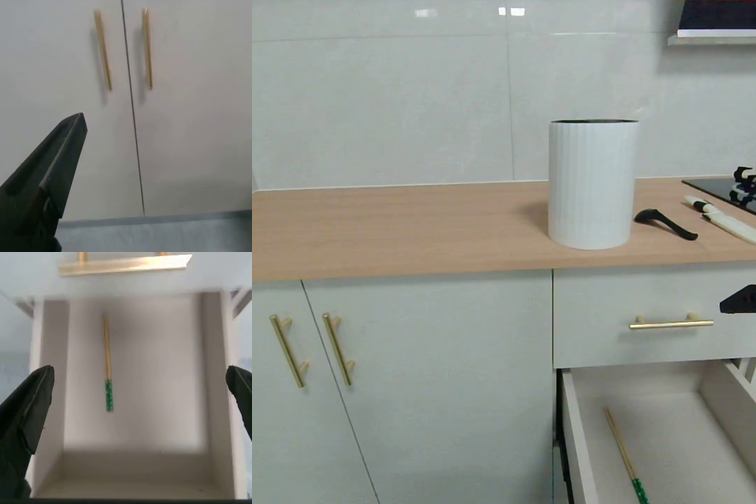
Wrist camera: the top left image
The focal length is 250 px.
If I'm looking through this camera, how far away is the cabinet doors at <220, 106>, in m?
0.526 metres from the camera.
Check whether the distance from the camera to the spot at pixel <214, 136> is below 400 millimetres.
no
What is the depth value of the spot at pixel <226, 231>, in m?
Somewhere near 0.769 metres.
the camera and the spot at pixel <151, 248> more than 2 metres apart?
no
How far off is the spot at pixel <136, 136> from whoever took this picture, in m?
Maybe 0.580 metres.
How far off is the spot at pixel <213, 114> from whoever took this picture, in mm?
I'd say 539 millimetres.
